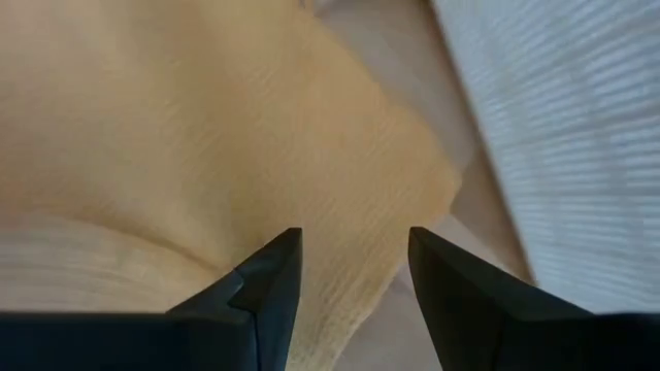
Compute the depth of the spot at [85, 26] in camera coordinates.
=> about 0.117 m
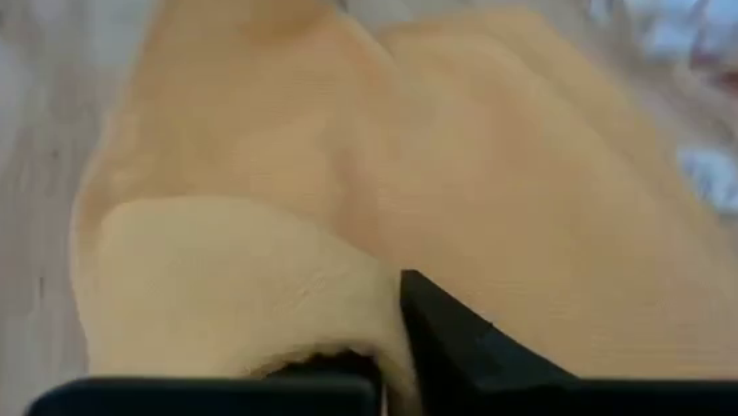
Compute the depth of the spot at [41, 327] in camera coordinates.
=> about 0.208 m
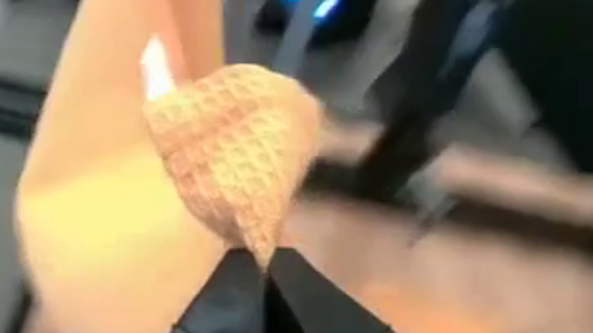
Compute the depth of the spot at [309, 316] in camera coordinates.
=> about 0.079 m
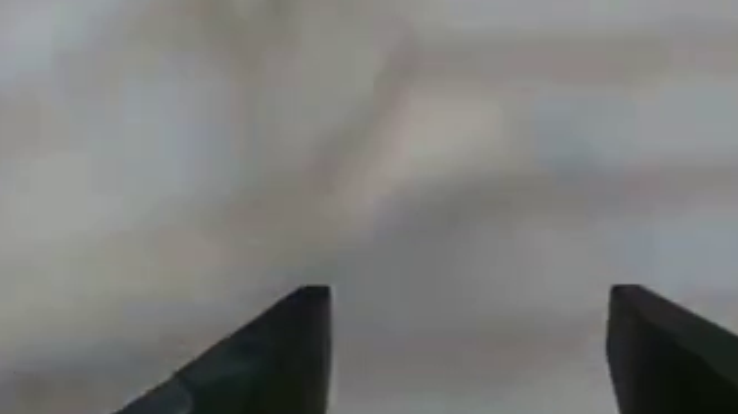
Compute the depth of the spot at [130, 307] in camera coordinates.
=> about 0.145 m
